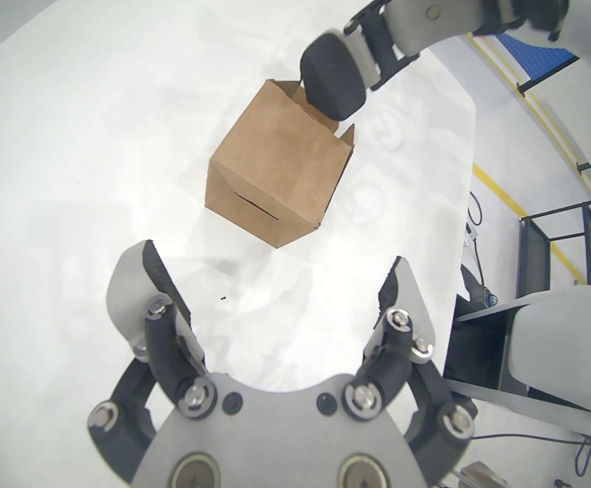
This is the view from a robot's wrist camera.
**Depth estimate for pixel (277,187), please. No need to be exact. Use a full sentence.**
Seen from the camera, pixel (277,187) lies at a depth of 143 mm.

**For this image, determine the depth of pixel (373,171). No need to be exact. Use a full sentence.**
Measured from the camera, pixel (373,171) is 297 mm away.

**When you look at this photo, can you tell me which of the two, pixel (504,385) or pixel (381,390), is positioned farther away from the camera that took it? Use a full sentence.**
Of pixel (504,385) and pixel (381,390), the more distant from the viewpoint is pixel (504,385).

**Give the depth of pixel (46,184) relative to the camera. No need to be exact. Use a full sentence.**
From the viewpoint of this photo, pixel (46,184) is 158 mm away.

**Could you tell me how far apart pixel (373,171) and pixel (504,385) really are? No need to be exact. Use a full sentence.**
The 3D distance between pixel (373,171) and pixel (504,385) comes to 669 mm.

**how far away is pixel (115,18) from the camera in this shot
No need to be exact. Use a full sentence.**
The estimated depth of pixel (115,18) from the camera is 197 mm.

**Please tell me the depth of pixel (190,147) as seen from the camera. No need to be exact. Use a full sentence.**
From the viewpoint of this photo, pixel (190,147) is 207 mm away.

